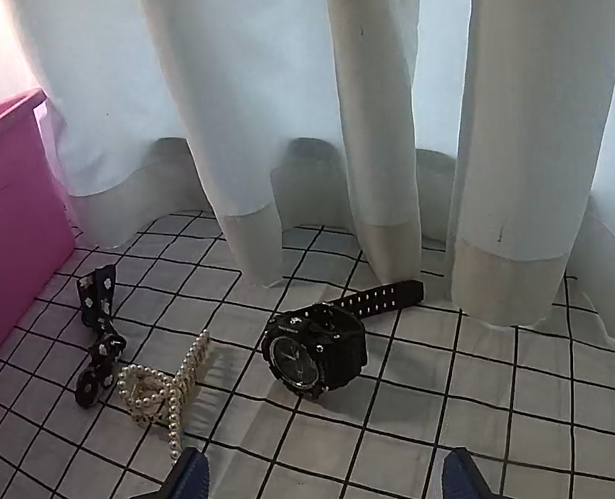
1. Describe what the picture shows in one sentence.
A black watch, a pearl-beaded hair clip and a black patterned ribbon-like accessory lie on a white surface with a black grid pattern, in front of white curtains and beside a pink container.
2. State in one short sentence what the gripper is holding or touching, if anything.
The gripper is not holding anything.
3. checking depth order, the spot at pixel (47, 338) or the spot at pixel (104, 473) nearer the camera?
spot at pixel (104, 473)
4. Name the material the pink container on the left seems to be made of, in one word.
Plastic
